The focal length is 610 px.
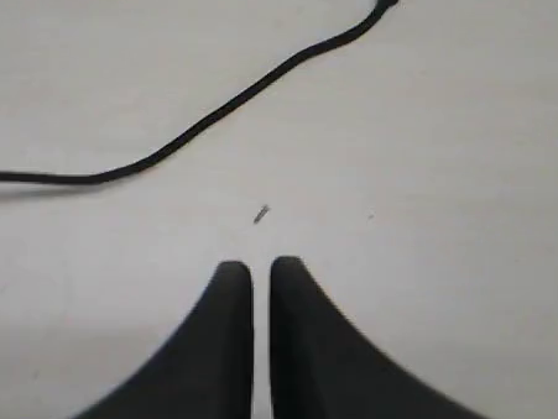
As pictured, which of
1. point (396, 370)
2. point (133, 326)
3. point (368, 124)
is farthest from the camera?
point (368, 124)

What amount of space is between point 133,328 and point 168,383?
0.31 meters

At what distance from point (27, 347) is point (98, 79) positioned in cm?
17.2

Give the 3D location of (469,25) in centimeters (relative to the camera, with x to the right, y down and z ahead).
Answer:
(14.4, -14.0, 46.7)

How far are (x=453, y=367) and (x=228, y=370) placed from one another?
371mm

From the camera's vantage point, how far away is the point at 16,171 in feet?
1.21

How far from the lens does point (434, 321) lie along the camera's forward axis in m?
0.42

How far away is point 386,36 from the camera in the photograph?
449mm

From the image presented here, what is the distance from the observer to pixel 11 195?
14.44 inches

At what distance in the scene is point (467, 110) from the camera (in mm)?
454

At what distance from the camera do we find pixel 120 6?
0.40 m

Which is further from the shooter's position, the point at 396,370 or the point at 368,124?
the point at 368,124

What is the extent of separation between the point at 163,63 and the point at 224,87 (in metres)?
0.04

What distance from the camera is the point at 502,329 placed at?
17.02 inches

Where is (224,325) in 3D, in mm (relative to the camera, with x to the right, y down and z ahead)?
(-8, 17, 90)

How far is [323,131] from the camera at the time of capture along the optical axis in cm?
42.4

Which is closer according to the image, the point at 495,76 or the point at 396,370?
the point at 396,370

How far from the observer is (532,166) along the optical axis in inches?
18.07

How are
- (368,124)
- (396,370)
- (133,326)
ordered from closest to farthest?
(396,370) → (133,326) → (368,124)

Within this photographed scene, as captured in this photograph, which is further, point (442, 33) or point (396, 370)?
point (442, 33)

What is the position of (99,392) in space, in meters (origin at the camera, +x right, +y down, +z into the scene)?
(-0.106, 0.107, 0.363)

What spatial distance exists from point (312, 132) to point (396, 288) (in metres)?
0.12

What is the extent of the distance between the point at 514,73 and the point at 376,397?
0.45 metres
